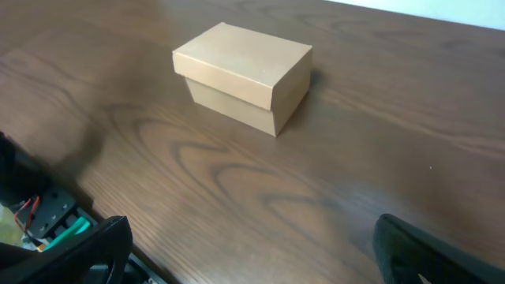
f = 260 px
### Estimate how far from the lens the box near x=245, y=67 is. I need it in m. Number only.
0.390

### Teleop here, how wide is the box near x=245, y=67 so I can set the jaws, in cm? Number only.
16.2

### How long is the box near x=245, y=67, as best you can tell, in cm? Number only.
24.1

